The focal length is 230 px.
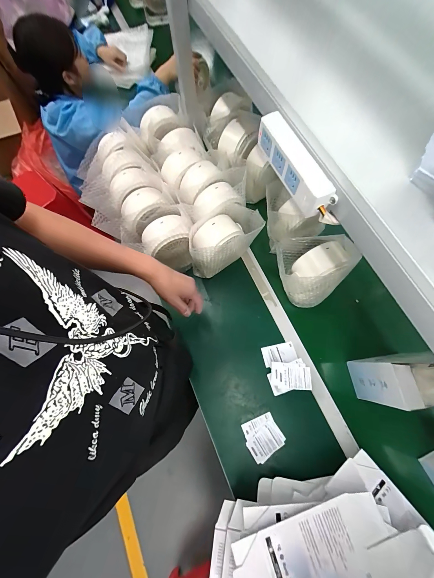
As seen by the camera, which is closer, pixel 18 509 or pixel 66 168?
pixel 18 509

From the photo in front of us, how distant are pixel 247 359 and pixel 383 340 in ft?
1.305

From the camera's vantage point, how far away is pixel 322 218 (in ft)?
1.102

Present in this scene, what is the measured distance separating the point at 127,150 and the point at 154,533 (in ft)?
5.478

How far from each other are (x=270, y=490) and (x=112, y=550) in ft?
3.602

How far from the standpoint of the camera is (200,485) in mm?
1178

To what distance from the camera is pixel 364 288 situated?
68.5cm

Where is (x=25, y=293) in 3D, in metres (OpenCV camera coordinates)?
(-0.173, 0.004, 0.208)

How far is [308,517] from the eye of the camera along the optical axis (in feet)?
1.468

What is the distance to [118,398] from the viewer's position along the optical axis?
0.859ft

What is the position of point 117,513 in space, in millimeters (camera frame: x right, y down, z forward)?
(-502, 1139, 1170)

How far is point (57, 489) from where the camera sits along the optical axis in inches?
13.18

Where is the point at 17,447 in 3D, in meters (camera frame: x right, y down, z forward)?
(-0.141, 0.112, 0.163)

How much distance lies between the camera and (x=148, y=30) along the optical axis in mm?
1105

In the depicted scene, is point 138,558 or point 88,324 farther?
point 138,558

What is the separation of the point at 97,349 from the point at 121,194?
511mm

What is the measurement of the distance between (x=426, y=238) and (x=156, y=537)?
161.6 cm

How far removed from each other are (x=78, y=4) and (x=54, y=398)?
2.003m

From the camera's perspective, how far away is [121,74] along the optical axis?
1060 millimetres

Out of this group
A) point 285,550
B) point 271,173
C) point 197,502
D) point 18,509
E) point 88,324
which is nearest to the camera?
point 88,324

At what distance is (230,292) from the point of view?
733 mm

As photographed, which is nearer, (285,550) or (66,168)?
(285,550)

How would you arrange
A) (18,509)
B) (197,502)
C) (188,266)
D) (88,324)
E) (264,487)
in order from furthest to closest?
1. (197,502)
2. (188,266)
3. (264,487)
4. (18,509)
5. (88,324)
